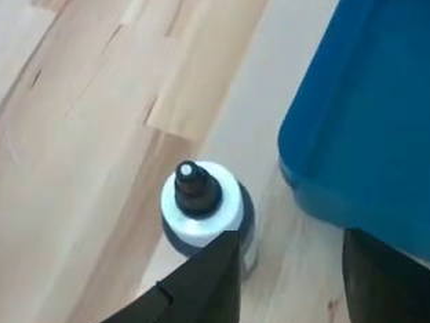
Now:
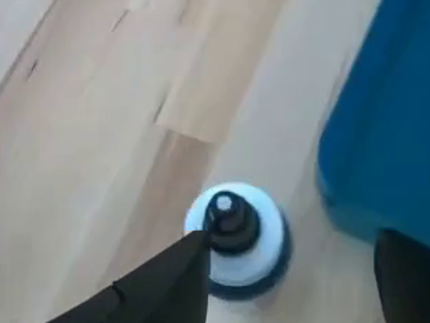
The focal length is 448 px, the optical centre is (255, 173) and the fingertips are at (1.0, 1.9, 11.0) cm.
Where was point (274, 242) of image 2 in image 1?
[235, 207]
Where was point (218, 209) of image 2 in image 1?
[181, 175]
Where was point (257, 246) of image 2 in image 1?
[218, 211]
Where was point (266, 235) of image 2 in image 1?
[228, 201]
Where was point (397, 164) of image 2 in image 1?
[357, 154]
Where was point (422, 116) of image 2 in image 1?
[379, 111]
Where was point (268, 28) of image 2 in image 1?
[245, 39]
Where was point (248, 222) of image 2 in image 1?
[208, 189]
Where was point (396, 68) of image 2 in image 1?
[356, 70]
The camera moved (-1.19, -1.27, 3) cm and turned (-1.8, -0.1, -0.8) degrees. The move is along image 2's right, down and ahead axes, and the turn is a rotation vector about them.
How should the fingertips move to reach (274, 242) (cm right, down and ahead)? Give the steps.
Same point in image 1: (235, 207)
Lens distortion: small
Corrected for the turn = (235, 207) rotated by (1.8, 0.1, 0.8) degrees = (235, 193)
Disparity in y = 193 - 242 = -49 px
Pixels from centre = 193 - 173 = 20 px
Depth = (focal length × move down - pixels from centre × move ahead) / disparity = (448 × (-1.27) - 20 × 3) / (-49) = (-568.96 - 60) / (-49) = -628.96 / (-49) = 12.8 cm
Right of the camera = (x - centre x) × depth / focal length = (274 - 255) × 12.8 / 448 = 0.5 cm
Down from the camera = (y - centre y) × depth / focal length = (242 - 173) × 12.8 / 448 = 2.0 cm
Offset = (right, down, depth) - fingertips = (0.5, 2.0, 12.8) - (1.0, 1.9, 11.0) = (-0.5, 0.1, 1.8) cm
If I closed now, would that point be between the fingertips? no
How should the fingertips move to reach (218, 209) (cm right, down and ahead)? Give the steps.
Same point in image 1: (181, 175)
Lens distortion: small
Corrected for the turn = (181, 175) rotated by (1.8, 0.1, 0.8) degrees = (182, 160)
Disparity in y = 160 - 209 = -49 px
Pixels from centre = 160 - 173 = -13 px
Depth = (focal length × move down - pixels from centre × move ahead) / disparity = (448 × (-1.27) - (-13) × 3) / (-49) = (-568.96 - (-39)) / (-49) = -529.96 / (-49) = 10.8 cm
Right of the camera = (x - centre x) × depth / focal length = (218 - 255) × 10.8 / 448 = -0.9 cm
Down from the camera = (y - centre y) × depth / focal length = (209 - 173) × 10.8 / 448 = 0.9 cm
Offset = (right, down, depth) - fingertips = (-0.9, 0.9, 10.8) - (1.0, 1.9, 11.0) = (-1.9, -1.0, -0.2) cm
If I closed now, would that point be between the fingertips? maybe
